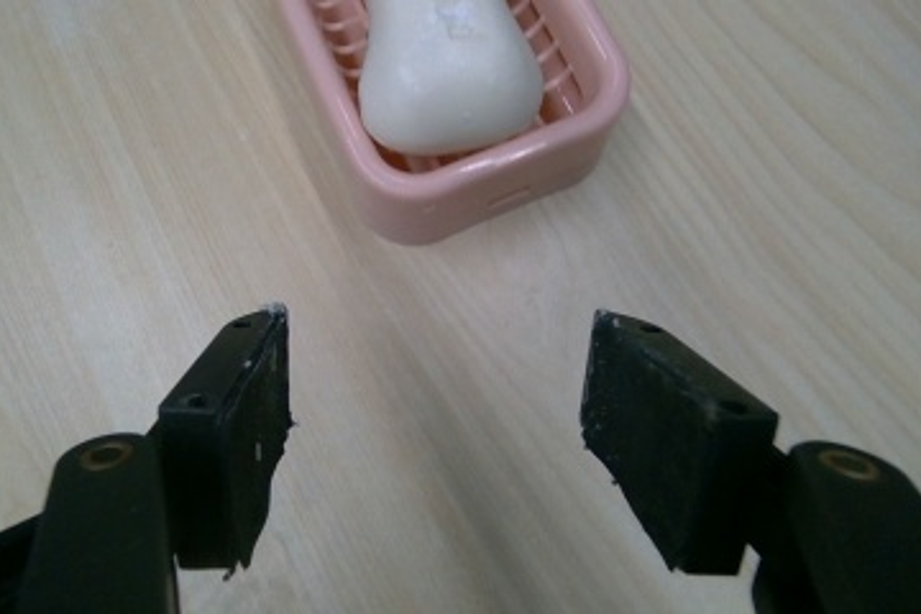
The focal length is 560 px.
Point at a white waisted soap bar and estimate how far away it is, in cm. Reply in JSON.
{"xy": [448, 88], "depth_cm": 14.4}
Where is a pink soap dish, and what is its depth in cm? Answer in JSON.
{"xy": [423, 198], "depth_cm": 15.4}
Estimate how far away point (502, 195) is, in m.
0.171
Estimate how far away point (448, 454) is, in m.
0.169
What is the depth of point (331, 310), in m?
0.180
